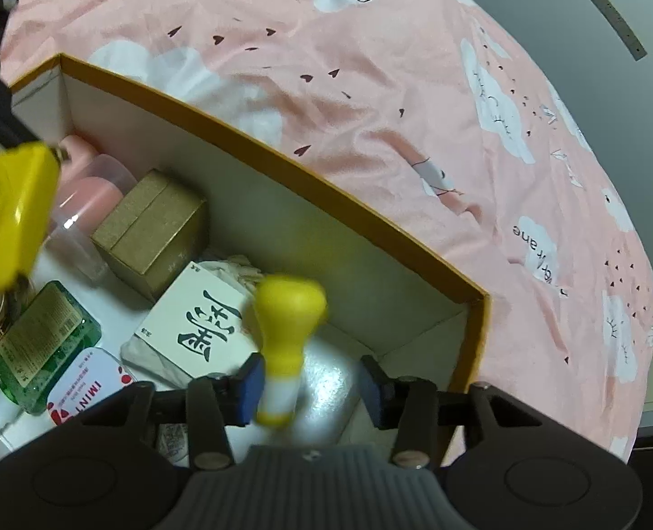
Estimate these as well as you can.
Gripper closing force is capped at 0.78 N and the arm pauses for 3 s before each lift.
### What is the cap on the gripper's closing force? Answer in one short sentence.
The closing force is capped at 0.78 N.

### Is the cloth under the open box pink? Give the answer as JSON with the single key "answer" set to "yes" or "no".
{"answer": "yes"}

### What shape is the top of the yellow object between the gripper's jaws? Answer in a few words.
Rounded, like a bulb

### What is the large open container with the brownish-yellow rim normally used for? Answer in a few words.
Holding and storing things

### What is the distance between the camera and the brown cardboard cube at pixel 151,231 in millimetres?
About 162 mm.

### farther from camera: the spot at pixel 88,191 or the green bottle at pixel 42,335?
The spot at pixel 88,191.

